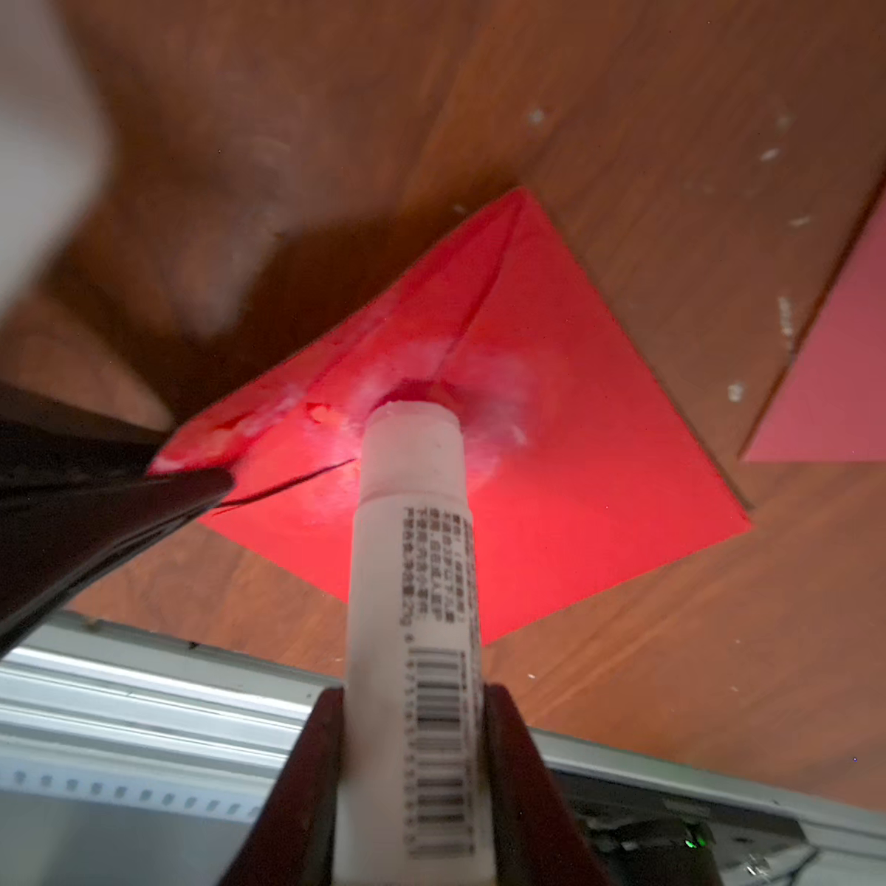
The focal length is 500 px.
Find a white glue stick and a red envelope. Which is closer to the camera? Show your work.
White glue stick: at (411, 795), depth ≈ 6.8 cm
Red envelope: at (599, 493), depth ≈ 13.2 cm
Compare the depths: 6.8 < 13.2
Closer to the camera: white glue stick
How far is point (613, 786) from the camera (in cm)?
26.5
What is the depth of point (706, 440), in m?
0.123
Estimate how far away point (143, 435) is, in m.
0.117
